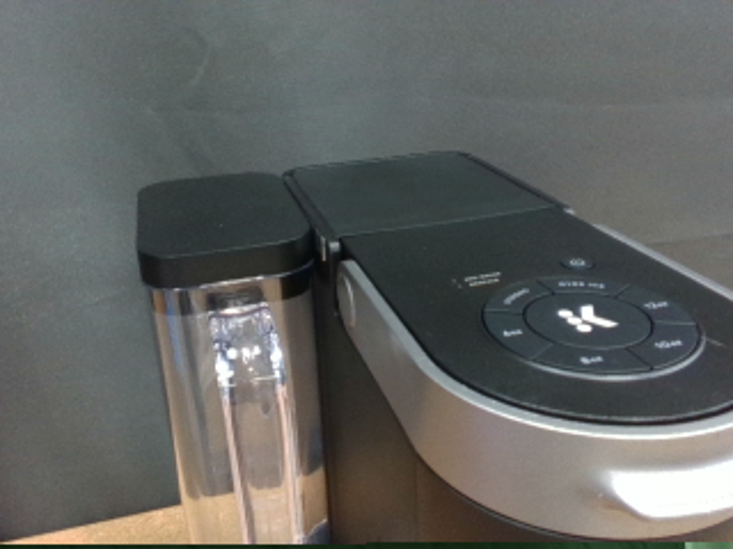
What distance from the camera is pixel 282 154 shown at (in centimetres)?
51.1

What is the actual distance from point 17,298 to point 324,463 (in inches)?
10.75

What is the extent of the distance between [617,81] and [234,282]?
14.57 inches

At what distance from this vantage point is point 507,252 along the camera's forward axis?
0.924 feet

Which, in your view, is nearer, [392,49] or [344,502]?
[344,502]

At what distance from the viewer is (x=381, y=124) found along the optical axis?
526 millimetres

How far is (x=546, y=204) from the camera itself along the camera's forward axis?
13.24 inches

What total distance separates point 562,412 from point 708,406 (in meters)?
0.039

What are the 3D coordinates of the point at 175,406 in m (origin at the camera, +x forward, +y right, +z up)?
(0.329, -0.095, -0.062)

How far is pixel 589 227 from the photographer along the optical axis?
0.306m

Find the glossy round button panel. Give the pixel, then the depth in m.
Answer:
(578, 321), 0.224 m

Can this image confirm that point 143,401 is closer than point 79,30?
No

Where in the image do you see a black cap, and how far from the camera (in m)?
(225, 227), 0.323 m

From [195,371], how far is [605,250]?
0.185 m

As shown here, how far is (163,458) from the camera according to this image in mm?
581

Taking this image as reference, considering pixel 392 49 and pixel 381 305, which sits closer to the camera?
pixel 381 305

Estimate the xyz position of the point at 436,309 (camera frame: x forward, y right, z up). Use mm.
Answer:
(238, 20, -12)

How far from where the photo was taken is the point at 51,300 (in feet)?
1.667

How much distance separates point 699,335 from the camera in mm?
217
